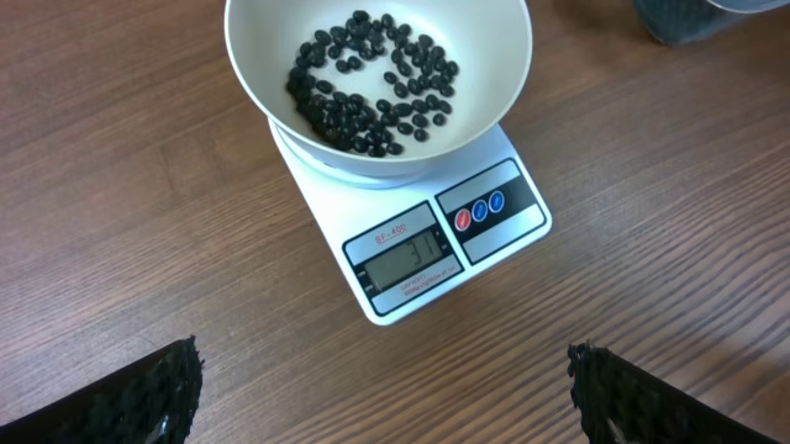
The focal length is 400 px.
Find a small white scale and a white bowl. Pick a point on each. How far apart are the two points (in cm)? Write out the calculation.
Small white scale: pixel (421, 228), depth ≈ 27.6 cm
White bowl: pixel (482, 30), depth ≈ 26.3 cm
Gap across the image ≈ 13.7 cm
Depth gap = 27.6 − 26.3 = 1.3 cm
Total distance = √(gap across the image² + depth gap²) = √(13.7² + 1.3²) = 13.8 cm
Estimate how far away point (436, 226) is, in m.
0.278
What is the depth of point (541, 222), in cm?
29.0
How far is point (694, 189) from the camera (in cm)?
32.9
